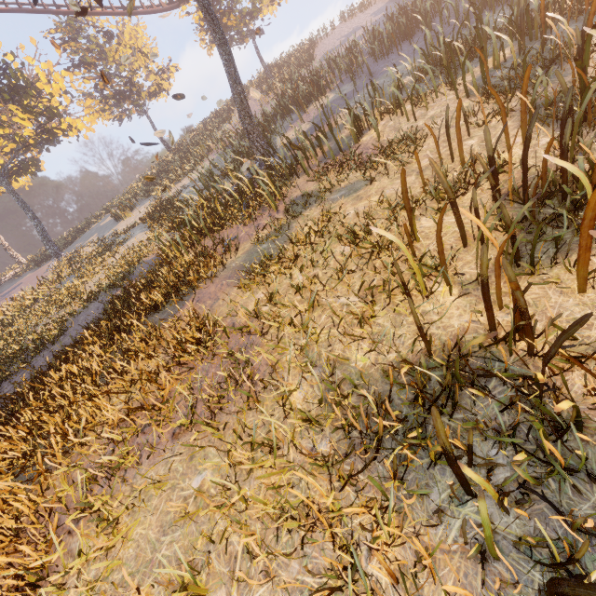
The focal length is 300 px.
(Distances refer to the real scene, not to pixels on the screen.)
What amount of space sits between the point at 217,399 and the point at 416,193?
4.48 metres

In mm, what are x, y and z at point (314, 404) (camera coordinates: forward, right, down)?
(3203, 175, 1146)

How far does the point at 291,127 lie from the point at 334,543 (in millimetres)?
16551

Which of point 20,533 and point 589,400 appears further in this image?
point 20,533

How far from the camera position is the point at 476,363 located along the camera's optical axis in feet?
8.71

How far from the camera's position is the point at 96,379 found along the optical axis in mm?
5441

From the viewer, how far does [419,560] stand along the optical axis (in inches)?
70.6

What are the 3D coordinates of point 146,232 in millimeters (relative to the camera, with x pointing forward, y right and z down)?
(15383, -7812, -3389)

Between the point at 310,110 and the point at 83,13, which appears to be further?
the point at 310,110

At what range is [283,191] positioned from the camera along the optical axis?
9.26m

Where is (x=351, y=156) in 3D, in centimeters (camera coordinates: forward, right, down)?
(775, 139, -367)

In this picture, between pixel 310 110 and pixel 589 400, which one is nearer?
pixel 589 400

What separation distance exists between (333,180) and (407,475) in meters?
7.12

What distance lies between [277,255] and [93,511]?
15.5 feet

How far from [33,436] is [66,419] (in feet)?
1.84

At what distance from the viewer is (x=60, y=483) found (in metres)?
4.28

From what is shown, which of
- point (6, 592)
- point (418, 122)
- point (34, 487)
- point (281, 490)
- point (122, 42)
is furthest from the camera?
point (122, 42)

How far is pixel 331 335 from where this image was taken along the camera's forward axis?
380cm

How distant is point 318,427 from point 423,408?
95 centimetres

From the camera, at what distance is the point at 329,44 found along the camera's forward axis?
29.0 metres

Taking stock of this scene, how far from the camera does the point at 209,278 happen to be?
21.7ft

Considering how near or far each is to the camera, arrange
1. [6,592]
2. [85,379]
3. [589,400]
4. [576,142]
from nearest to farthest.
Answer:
[589,400] < [6,592] < [576,142] < [85,379]

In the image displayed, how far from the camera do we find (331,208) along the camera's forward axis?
613 cm
